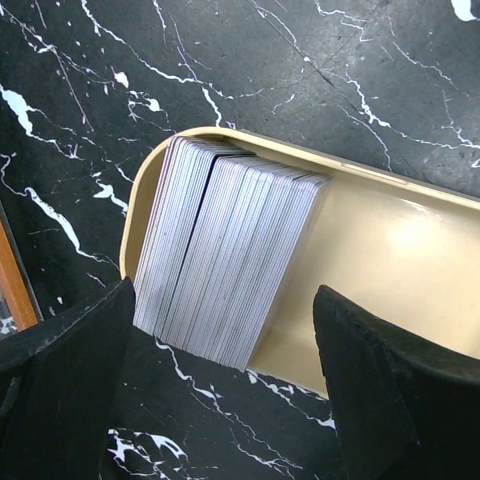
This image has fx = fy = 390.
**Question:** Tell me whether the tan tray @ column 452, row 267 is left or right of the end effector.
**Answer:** Right.

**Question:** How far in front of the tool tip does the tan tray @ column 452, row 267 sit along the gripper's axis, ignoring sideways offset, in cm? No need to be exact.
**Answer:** 3 cm.

